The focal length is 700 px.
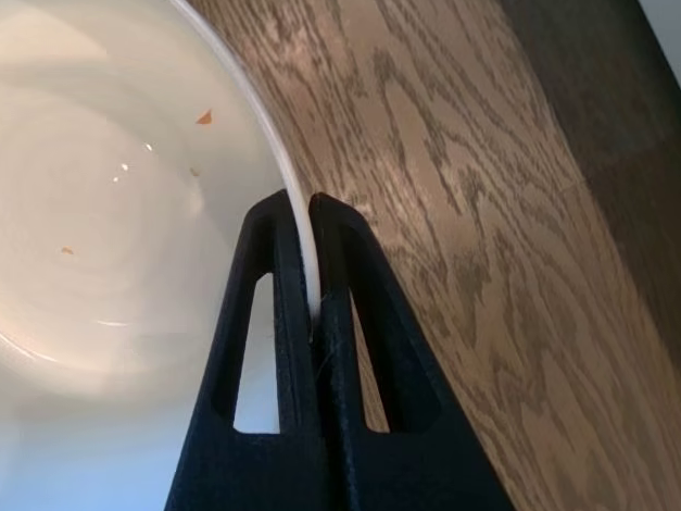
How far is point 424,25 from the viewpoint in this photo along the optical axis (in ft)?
2.048

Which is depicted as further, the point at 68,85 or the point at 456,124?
the point at 456,124

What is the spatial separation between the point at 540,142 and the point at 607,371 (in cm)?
21.8

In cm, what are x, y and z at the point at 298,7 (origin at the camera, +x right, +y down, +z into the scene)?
(-3.9, -21.6, 60.7)

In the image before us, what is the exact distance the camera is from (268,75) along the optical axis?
0.606m

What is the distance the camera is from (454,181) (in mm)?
636

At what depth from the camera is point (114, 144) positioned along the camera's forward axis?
15.2cm

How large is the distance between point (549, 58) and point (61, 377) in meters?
0.569

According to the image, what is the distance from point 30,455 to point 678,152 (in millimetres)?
641

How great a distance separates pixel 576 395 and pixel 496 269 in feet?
0.459

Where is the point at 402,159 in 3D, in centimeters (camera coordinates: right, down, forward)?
(5.2, -8.4, 62.8)

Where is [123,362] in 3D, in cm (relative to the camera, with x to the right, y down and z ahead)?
(-5.6, 2.7, 17.3)

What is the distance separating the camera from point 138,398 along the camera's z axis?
0.564ft

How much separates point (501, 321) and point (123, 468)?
1.728 ft

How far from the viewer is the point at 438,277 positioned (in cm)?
64.0

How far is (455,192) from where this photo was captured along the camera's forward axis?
637 millimetres

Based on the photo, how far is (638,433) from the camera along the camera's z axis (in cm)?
69.0

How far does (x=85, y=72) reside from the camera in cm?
14.2

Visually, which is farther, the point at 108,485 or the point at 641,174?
the point at 641,174

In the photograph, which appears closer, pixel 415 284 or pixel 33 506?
pixel 33 506

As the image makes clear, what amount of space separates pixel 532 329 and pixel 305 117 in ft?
0.915
